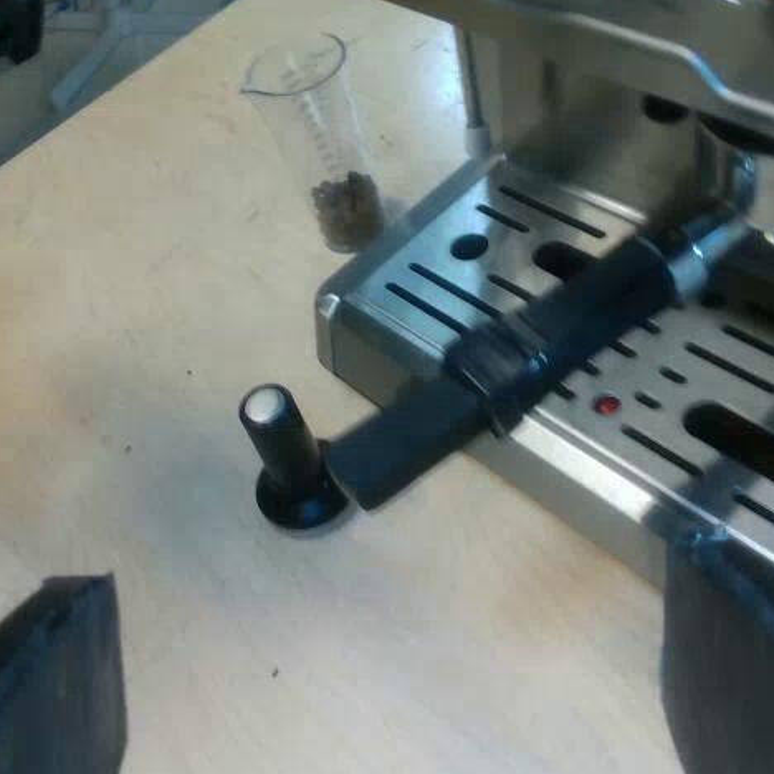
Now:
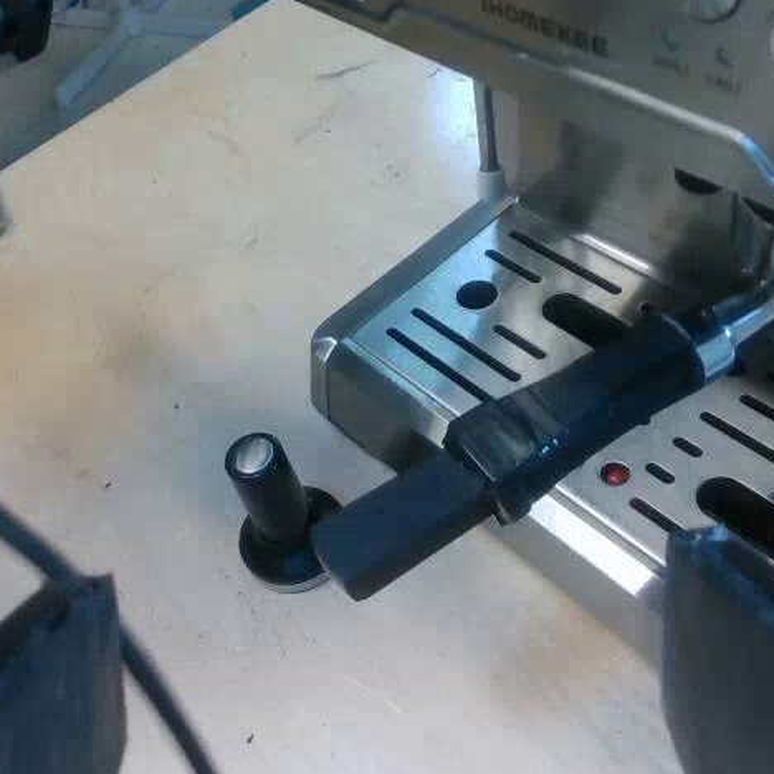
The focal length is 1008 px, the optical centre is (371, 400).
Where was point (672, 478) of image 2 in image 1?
[660, 405]
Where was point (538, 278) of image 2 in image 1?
[527, 228]
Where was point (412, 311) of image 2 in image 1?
[409, 266]
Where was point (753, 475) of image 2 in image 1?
[735, 398]
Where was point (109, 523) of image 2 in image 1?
[131, 484]
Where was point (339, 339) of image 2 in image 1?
[341, 296]
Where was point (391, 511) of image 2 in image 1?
[393, 429]
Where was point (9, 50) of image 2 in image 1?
[5, 52]
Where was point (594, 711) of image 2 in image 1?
[597, 628]
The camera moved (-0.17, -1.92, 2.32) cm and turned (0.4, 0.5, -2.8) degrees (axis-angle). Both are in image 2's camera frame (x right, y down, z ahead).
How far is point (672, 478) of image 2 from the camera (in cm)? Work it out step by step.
Match in image 1: (660, 405)
Lens distortion: small
Corrected for the turn = (660, 405) rotated by (-0.4, -0.5, 2.8) degrees = (650, 426)
Parallax in y = 426 - 478 = -52 px
Pixels from centre = 426 - 400 = 26 px
Depth = (focal length * move down - pixels from centre * move ahead) / parallax = (1008 * (-1.92) - 26 * 2.32) / (-52) = (-1935.36 - 60.32) / (-52) = -1995.68 / (-52) = 38.4 cm
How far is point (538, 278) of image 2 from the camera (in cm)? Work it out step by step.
Match in image 1: (527, 228)
Lens distortion: small
Corrected for the turn = (527, 228) rotated by (-0.4, -0.5, 2.8) degrees = (526, 243)
Parallax in y = 243 - 278 = -35 px
Pixels from centre = 243 - 400 = -157 px
Depth = (focal length * move down - pixels from centre * move ahead) / parallax = (1008 * (-1.92) - (-157) * 2.32) / (-35) = (-1935.36 - (-364.24)) / (-35) = -1571.12 / (-35) = 44.9 cm
